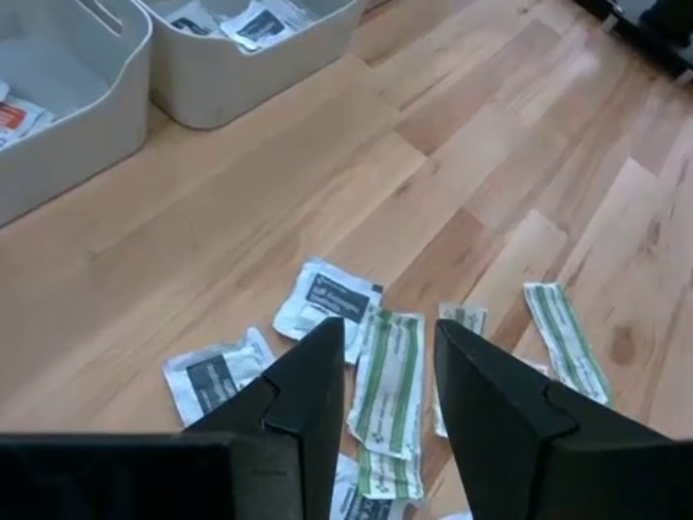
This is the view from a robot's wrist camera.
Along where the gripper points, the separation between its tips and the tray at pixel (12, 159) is 13 centimeters.
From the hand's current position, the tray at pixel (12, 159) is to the left.
